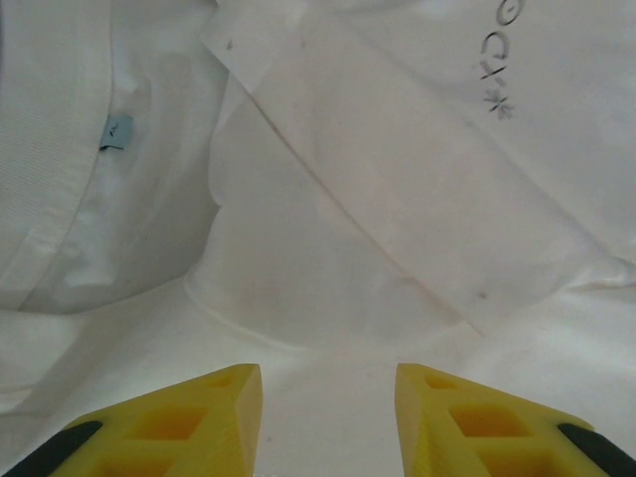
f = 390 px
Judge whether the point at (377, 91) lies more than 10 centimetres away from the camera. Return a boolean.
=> True
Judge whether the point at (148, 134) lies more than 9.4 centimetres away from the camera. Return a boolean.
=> True
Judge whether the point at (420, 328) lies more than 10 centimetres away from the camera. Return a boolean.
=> True
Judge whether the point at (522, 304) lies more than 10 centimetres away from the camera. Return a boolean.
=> True
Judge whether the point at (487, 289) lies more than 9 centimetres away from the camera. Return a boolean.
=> True
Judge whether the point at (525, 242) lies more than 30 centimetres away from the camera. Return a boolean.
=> False
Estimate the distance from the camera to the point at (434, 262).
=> 18.8 centimetres.
